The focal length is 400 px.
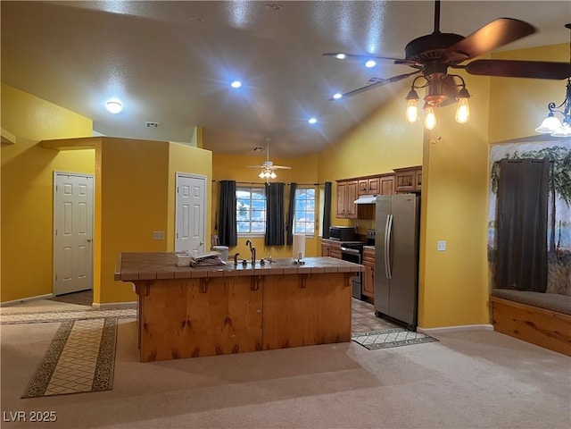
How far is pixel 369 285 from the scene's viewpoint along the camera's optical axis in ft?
20.6

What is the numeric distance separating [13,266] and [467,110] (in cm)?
618

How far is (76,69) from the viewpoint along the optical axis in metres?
4.99

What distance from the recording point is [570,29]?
3729mm

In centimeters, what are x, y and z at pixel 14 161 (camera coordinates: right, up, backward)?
(-390, 76, -570)

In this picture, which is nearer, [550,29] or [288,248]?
[550,29]

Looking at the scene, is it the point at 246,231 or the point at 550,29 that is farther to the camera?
the point at 246,231

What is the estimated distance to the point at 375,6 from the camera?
3.52 metres

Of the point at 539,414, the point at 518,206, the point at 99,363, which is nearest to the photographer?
the point at 539,414

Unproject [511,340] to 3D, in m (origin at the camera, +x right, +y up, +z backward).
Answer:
(2.58, -1.44, -4.52)

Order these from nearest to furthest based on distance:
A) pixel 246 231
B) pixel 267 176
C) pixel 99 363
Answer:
pixel 99 363 → pixel 267 176 → pixel 246 231

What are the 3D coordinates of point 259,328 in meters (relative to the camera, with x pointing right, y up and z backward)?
(-0.27, -1.16, -4.04)

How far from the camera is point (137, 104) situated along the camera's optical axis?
20.5 ft

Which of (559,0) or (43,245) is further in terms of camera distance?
(43,245)

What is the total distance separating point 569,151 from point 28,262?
741cm

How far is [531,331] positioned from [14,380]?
509 cm

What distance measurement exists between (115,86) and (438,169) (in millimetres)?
4464

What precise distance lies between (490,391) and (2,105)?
6.63 m

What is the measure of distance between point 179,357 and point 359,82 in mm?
4409

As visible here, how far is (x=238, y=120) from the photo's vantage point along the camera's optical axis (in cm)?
707

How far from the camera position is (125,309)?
5.59m

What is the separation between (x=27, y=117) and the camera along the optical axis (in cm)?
579

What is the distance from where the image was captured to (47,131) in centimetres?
613
